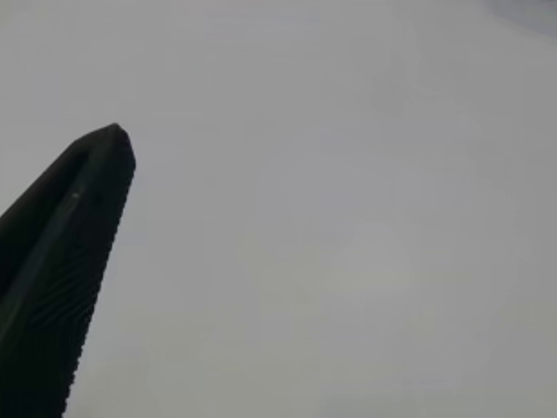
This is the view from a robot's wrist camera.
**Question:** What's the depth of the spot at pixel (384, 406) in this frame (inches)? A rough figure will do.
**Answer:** 9 inches.

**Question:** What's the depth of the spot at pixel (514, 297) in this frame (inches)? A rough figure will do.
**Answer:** 10 inches.

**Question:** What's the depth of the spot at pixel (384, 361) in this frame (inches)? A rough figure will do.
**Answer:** 10 inches.

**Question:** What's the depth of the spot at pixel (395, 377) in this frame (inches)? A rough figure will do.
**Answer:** 9 inches.

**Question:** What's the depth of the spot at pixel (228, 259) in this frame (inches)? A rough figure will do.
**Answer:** 11 inches.

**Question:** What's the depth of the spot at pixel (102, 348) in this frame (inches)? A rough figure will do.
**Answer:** 10 inches.

